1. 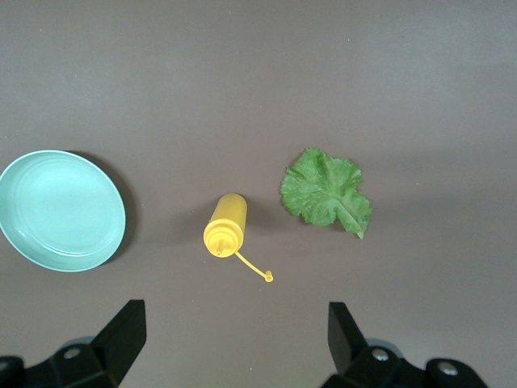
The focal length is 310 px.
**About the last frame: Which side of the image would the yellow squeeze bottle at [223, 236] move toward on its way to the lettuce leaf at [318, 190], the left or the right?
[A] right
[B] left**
A

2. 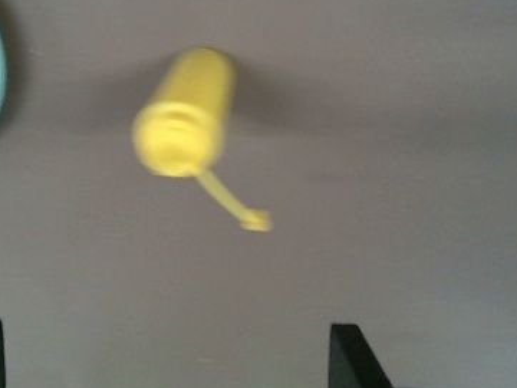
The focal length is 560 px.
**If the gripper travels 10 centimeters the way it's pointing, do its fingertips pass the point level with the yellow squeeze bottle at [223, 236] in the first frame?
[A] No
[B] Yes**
A

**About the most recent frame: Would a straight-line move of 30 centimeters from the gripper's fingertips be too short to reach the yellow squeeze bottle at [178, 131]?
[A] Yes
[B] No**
B

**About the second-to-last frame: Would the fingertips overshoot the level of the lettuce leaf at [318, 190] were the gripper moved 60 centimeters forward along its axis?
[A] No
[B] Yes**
B

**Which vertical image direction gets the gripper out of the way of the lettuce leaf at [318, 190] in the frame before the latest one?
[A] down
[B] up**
A

